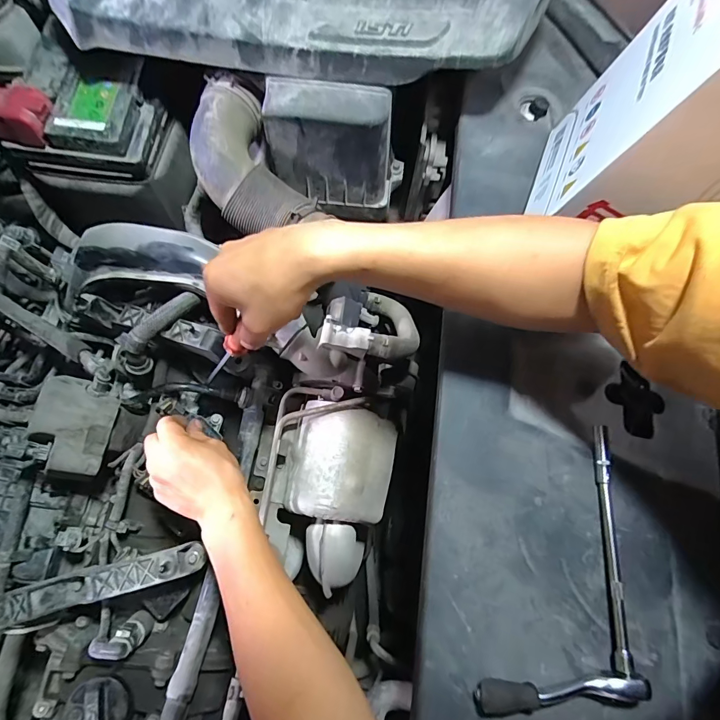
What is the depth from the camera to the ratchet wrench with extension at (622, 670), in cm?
31.5
